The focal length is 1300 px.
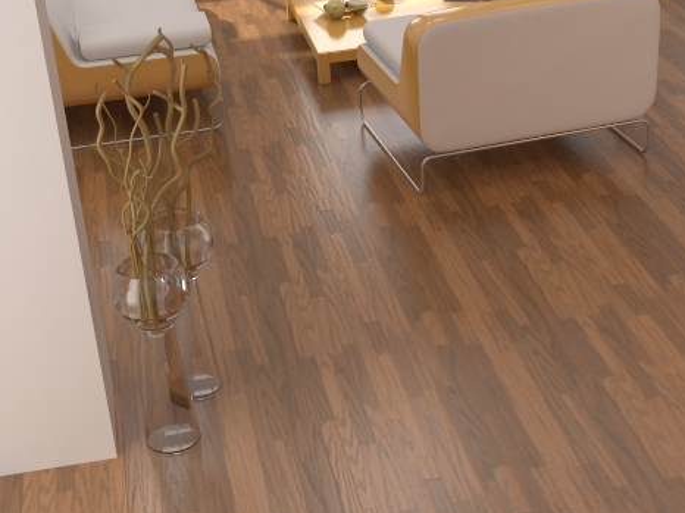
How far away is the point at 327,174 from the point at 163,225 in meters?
1.47

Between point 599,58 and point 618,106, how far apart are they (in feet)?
0.71

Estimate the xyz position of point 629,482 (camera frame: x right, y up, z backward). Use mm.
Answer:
(716, -564, -3258)

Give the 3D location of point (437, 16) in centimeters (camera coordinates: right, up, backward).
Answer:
(32, 82, -448)

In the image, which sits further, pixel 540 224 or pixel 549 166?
pixel 549 166

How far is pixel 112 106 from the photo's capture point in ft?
18.9

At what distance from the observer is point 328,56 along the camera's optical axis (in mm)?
5765

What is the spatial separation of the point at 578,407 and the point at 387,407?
0.52 m

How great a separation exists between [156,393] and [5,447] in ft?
1.39

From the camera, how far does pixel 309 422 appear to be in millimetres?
3566

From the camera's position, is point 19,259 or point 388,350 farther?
point 388,350

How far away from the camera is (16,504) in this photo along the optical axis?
332cm

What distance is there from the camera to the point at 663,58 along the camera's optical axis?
5.84 meters

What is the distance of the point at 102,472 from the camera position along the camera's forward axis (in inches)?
135

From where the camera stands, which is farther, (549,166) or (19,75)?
(549,166)

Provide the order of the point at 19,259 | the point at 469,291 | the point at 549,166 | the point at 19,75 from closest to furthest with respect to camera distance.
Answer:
the point at 19,75 → the point at 19,259 → the point at 469,291 → the point at 549,166

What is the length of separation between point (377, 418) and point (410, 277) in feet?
2.57

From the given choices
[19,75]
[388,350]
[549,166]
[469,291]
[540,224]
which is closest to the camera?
[19,75]

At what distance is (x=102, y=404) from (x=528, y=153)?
2.26m

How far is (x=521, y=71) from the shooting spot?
4.61 metres

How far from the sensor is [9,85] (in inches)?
116

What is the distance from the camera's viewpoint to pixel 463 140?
4.67 meters

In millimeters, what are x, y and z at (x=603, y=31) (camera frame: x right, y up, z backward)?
(920, 793, -4628)
